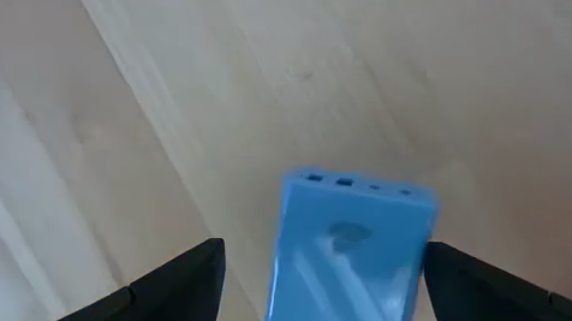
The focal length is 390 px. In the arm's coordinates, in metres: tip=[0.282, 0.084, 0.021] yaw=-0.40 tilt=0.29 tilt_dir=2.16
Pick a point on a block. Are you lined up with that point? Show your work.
Block: pixel (357, 220)
Where the gripper would land: (323, 256)
Gap right in the image ~ 0.009 m
Gap up in the image ~ 0.012 m
Image right, in the arm's axes = (cos(yaw), sin(yaw)) = (cos(-0.40), sin(-0.40)) = (0.921, -0.389)
Image up, in the arm's axes = (-sin(yaw), cos(yaw)) = (0.389, 0.921)
Move = gap right * image right + gap up * image up = 0.009 * (0.921, -0.389) + 0.012 * (0.389, 0.921) = (0.013, 0.008) m
Goal = tip + move = (0.282, 0.084) + (0.013, 0.008) = (0.295, 0.092) m
Length of the move = sqrt(0.013**2 + 0.008**2) = 0.015 m
Lined up (within 0.02 m)? 0.015 < 0.02, so yes
